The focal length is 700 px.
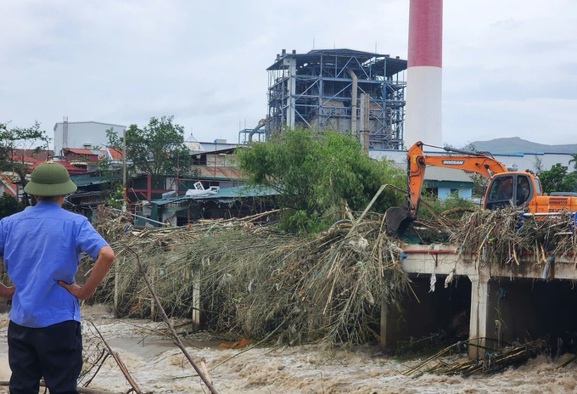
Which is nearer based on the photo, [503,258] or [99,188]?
[503,258]

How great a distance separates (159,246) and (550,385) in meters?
12.1

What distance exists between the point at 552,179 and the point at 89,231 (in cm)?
2775

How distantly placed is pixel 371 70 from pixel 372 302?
57.0 m

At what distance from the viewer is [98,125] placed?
204ft

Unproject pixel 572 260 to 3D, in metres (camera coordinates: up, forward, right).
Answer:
(-1.07, 11.81, 4.79)

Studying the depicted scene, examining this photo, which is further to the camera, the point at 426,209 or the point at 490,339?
the point at 426,209

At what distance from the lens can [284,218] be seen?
861 inches

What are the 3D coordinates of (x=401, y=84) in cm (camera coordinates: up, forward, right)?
(1079, 6719, 1087)

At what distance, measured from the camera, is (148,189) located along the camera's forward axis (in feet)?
125

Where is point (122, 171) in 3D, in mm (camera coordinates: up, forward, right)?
(1401, 37906, -8980)

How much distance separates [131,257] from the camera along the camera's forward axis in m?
20.1

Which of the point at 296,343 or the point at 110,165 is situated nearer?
the point at 296,343

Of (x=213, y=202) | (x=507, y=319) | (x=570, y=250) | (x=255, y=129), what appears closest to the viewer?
(x=570, y=250)

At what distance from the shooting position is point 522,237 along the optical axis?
12.6 meters

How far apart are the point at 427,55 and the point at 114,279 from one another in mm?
27201

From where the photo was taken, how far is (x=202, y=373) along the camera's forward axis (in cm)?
579

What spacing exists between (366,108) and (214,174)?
17.5 m

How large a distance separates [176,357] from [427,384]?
5633mm

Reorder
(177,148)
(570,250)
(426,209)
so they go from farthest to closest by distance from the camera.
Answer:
1. (177,148)
2. (426,209)
3. (570,250)

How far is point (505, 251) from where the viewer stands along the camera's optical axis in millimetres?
12883

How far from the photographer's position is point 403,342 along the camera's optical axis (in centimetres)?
1545

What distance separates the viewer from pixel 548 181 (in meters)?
29.4
